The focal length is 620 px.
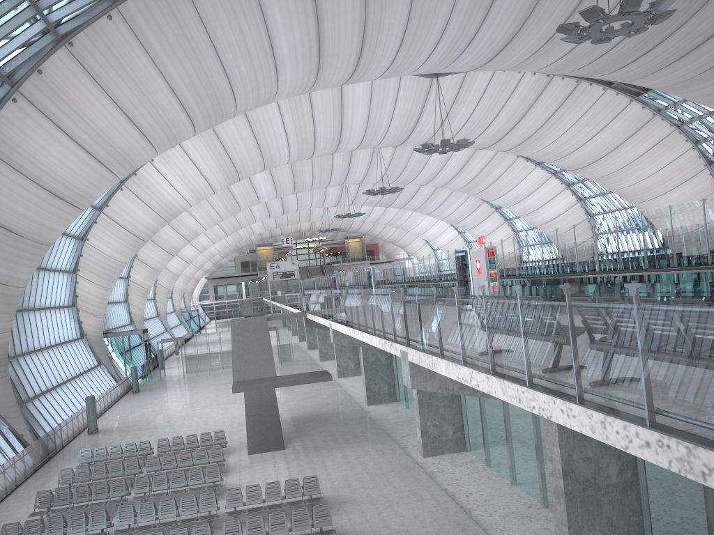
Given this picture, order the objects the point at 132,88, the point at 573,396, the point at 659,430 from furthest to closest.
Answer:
the point at 132,88
the point at 573,396
the point at 659,430

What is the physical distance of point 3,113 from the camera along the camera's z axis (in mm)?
21268

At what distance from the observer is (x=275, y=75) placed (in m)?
27.2

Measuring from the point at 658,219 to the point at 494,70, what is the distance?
23.8 metres

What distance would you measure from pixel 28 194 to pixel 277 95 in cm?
1207

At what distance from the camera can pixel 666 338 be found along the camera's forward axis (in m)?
4.19

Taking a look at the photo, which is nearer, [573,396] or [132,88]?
[573,396]

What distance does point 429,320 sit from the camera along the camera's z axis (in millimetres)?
9619

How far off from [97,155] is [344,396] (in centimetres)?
1765

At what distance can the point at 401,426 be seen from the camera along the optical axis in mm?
26204

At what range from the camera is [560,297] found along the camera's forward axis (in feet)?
18.2

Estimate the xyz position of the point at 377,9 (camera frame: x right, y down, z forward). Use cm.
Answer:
(84, -1052, 2518)

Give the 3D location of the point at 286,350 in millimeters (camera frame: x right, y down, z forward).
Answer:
(-5716, 6730, 49944)

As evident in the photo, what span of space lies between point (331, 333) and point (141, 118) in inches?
471

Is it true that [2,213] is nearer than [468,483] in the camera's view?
No

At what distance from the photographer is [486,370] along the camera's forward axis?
7.47m

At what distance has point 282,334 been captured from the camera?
49.9 metres

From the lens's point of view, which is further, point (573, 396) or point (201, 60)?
point (201, 60)

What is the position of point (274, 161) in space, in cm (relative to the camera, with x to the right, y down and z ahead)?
(-618, -795, 4623)

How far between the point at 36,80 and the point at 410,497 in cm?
1832

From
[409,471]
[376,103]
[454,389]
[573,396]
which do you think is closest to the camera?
[573,396]

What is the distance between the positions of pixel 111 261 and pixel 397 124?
22.5 m

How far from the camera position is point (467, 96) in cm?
4348
